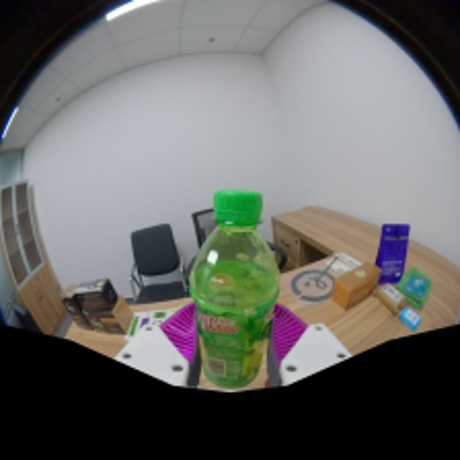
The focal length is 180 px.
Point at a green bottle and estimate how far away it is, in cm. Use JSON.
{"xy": [233, 288], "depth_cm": 8.4}
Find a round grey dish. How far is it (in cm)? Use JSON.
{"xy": [313, 286], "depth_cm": 50.1}
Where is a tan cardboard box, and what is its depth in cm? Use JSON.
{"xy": [354, 286], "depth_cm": 34.9}
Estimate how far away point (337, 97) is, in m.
0.769
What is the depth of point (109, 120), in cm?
118.9
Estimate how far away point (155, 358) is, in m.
0.062
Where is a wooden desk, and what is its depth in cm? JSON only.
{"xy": [346, 231], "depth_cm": 83.3}
